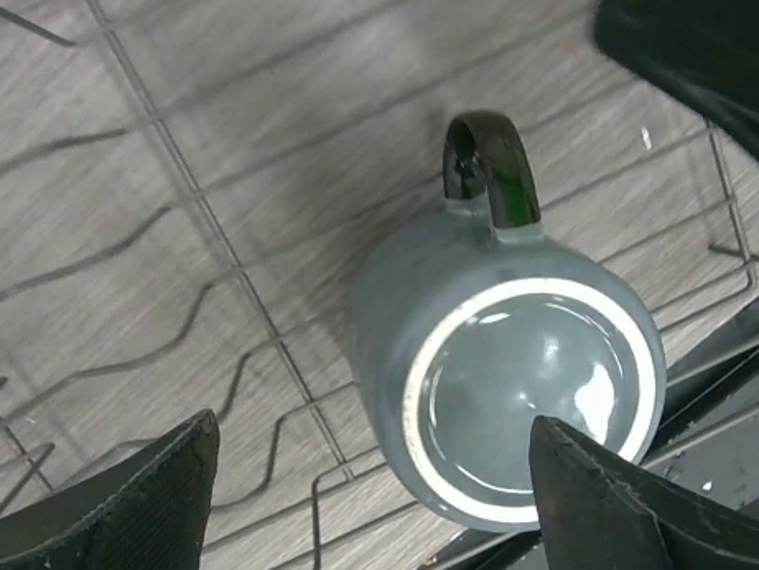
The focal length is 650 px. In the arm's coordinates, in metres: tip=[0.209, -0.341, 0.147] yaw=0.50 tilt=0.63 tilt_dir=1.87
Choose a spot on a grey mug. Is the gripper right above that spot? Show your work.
Grey mug: pixel (486, 330)
Spot straight below the gripper: (365, 382)
Offset right in the image ≈ 0.030 m
Offset up in the image ≈ 0.017 m
Image right, in the arm's axes = (cos(yaw), sin(yaw)) = (cos(0.50), sin(0.50)) = (0.878, 0.479)
Image up, in the arm's axes = (-sin(yaw), cos(yaw)) = (-0.479, 0.878)
Move = offset right × image right + offset up × image up = 0.030 × (0.878, 0.479) + 0.017 × (-0.479, 0.878) = (0.018, 0.029) m
New position = tip + move = (0.209, -0.341) + (0.018, 0.029) = (0.227, -0.312) m
Distance to move = √(0.018² + 0.029²) = 0.034 m
Lined up (within 0.02 m)? 0.034 ≥ 0.02, so no
